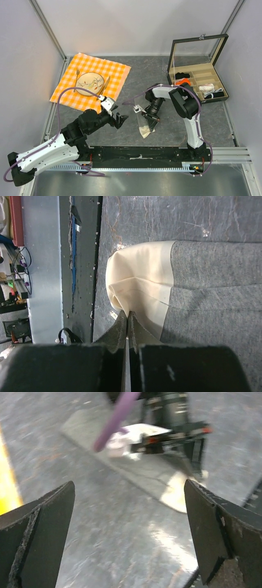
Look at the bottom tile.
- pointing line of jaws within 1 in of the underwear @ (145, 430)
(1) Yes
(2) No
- 2
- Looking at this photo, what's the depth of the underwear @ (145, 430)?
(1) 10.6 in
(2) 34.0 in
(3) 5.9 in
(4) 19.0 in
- 1
